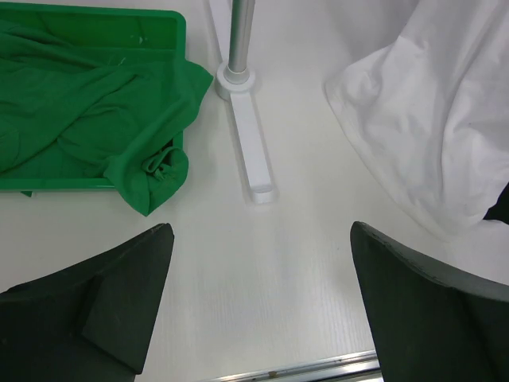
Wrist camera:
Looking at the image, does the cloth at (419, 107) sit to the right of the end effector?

Yes.

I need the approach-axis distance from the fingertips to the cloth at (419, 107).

10.9 inches.

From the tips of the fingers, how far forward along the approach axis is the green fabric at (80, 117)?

10.1 inches.

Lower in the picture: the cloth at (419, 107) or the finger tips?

The finger tips.

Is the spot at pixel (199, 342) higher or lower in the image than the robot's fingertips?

Lower.

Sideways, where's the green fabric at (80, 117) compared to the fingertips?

Left 9.5 inches.

